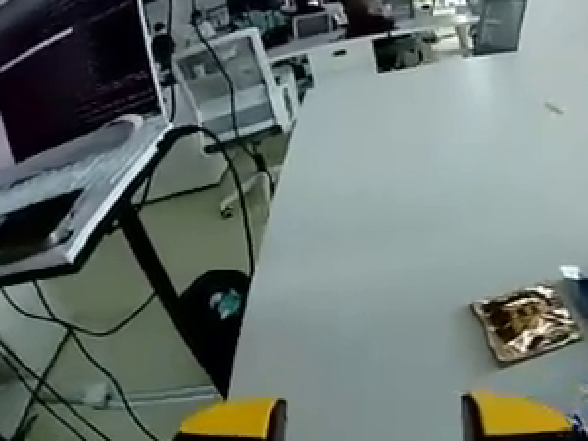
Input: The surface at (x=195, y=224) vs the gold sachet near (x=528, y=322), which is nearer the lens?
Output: gold sachet near (x=528, y=322)
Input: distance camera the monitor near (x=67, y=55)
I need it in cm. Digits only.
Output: 42.2
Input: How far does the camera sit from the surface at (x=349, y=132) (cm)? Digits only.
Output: 69.6
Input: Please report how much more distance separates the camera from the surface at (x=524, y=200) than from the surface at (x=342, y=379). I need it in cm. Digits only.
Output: 10.6
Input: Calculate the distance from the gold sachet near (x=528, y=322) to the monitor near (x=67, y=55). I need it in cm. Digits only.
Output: 54.4
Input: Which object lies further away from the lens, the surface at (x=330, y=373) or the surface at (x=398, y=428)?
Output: surface at (x=330, y=373)
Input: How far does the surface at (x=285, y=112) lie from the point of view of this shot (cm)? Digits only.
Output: 200.1
